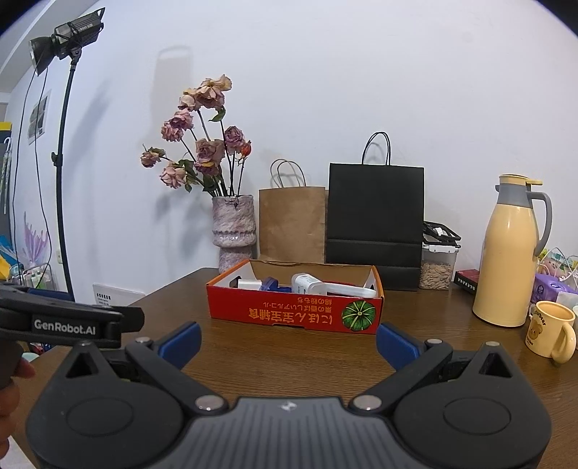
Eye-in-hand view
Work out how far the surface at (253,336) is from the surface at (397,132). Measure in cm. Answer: 67.2 centimetres
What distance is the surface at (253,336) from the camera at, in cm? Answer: 44.7 centimetres
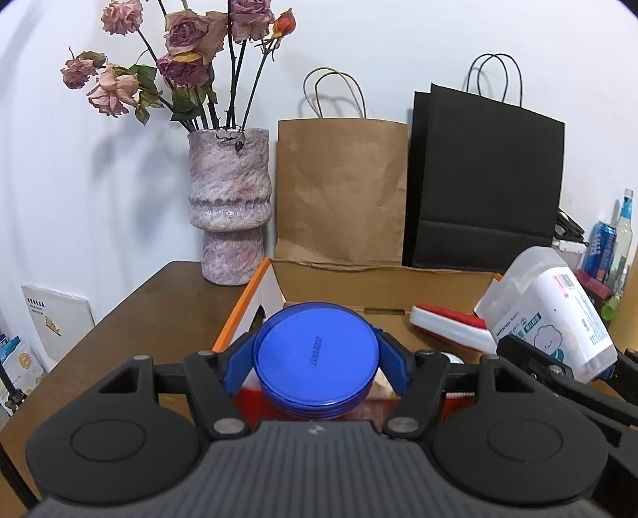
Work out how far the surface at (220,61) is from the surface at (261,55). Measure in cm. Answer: 7.7 centimetres
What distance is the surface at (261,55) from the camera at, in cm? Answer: 41.1 centimetres
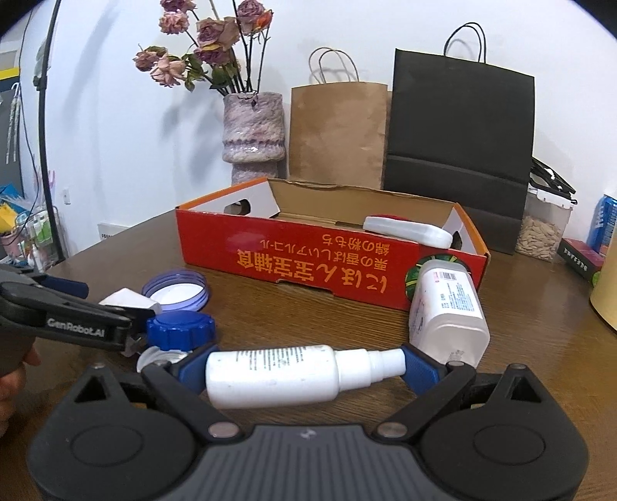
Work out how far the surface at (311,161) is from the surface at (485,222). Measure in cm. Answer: 34.5 centimetres
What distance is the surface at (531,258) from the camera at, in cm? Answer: 39.7 centimetres
